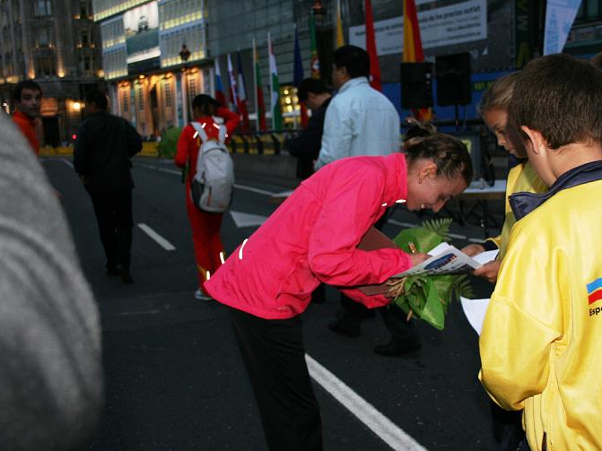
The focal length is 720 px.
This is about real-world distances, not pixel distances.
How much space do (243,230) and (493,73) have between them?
14.4 m

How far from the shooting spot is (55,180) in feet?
90.1

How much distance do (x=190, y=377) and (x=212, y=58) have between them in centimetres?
7261

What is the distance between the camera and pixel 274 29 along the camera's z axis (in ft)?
185

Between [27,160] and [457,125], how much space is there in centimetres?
1431

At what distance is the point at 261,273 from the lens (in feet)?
9.34

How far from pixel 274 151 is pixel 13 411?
2365 centimetres

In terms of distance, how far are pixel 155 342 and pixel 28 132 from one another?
2.42 meters

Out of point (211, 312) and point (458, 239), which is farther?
point (458, 239)

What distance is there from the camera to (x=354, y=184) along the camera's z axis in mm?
2693

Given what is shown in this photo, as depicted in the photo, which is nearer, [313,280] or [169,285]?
[313,280]

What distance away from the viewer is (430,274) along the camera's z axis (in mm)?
2945

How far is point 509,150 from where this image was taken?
9.34 feet

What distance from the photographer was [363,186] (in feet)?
8.85

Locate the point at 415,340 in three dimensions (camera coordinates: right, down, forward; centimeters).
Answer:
(85, 85, 531)

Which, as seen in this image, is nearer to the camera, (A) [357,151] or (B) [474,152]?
(A) [357,151]

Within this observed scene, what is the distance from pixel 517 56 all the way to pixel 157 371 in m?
20.5

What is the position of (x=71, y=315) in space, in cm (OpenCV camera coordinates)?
(-22, 9, 68)

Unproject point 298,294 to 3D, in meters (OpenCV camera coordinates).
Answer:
(-0.01, 0.28, 2.87)

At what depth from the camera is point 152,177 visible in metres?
24.7

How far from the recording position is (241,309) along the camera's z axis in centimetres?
289

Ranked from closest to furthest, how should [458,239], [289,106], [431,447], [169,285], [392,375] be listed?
[431,447], [392,375], [169,285], [458,239], [289,106]

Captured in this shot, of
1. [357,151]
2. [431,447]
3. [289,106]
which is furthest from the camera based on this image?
[289,106]
